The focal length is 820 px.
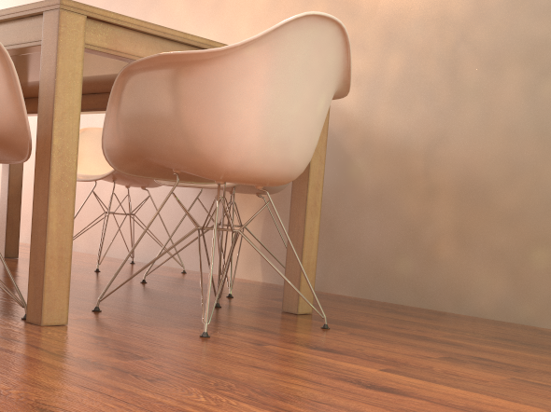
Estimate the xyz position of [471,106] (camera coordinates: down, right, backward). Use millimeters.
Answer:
(-384, 761, -3229)

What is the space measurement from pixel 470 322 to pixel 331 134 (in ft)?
3.82

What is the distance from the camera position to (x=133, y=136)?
236cm

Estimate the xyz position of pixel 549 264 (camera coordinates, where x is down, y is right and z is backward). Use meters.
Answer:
(0.21, 0.99, -2.95)

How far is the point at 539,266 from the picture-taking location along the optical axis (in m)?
2.98

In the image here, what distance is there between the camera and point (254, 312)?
271 centimetres

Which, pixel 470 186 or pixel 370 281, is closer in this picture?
pixel 470 186

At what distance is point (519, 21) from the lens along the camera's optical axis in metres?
3.11

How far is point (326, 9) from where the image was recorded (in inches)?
149

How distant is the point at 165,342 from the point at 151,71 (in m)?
0.74

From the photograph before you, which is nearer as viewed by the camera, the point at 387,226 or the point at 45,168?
the point at 45,168

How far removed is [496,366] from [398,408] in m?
0.64

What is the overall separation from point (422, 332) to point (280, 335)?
1.78ft

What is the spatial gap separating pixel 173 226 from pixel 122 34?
2307 mm

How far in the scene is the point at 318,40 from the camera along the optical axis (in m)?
2.23

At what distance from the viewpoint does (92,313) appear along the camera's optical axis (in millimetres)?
2379

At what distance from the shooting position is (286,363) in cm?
181

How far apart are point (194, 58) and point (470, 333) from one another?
124cm

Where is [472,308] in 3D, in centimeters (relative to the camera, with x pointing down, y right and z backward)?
(40, 76, -316)

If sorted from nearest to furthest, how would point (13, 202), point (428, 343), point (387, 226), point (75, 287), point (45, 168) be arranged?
point (45, 168)
point (428, 343)
point (75, 287)
point (387, 226)
point (13, 202)

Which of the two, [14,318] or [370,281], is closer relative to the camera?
[14,318]

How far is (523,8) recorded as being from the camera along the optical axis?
3.11m

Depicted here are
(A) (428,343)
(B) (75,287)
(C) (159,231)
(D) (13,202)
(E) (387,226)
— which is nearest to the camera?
(A) (428,343)
